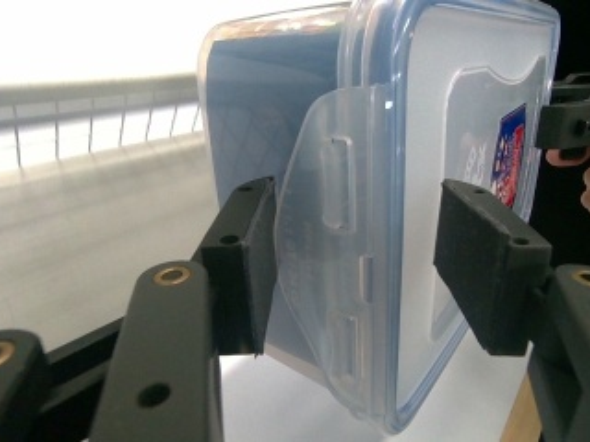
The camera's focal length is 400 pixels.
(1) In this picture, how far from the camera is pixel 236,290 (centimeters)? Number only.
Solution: 8.4
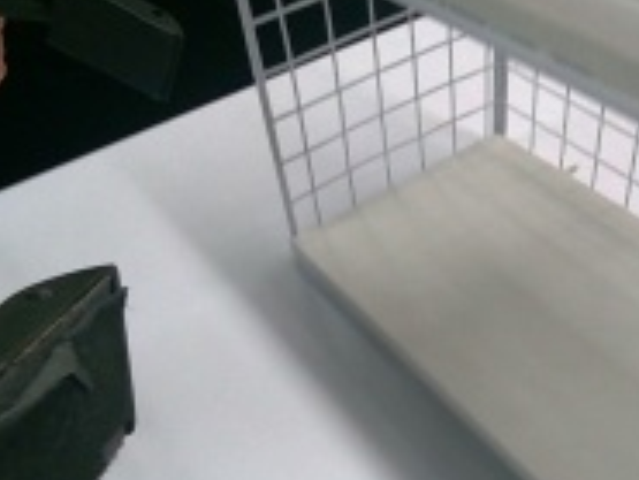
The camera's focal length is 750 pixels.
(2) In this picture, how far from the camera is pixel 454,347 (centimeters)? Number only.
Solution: 34.1
